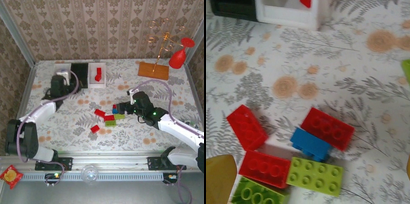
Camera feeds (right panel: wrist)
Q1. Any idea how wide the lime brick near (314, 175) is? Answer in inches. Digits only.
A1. 1.2

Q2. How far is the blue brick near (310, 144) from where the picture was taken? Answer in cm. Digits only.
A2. 21.0

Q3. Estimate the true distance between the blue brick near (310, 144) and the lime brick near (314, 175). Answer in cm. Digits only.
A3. 3.6

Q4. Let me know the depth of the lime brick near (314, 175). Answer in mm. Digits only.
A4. 206

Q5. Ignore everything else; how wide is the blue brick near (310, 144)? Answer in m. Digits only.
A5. 0.025

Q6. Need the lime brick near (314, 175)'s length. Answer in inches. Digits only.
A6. 2.5

